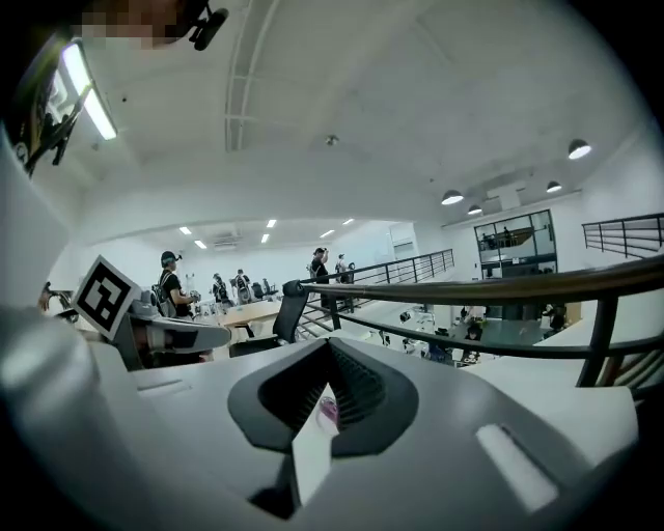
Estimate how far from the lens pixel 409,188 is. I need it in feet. 13.8 ft
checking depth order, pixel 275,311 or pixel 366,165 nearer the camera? pixel 275,311
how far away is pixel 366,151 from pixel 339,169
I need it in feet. 2.3 ft
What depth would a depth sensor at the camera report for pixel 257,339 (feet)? 3.5 ft
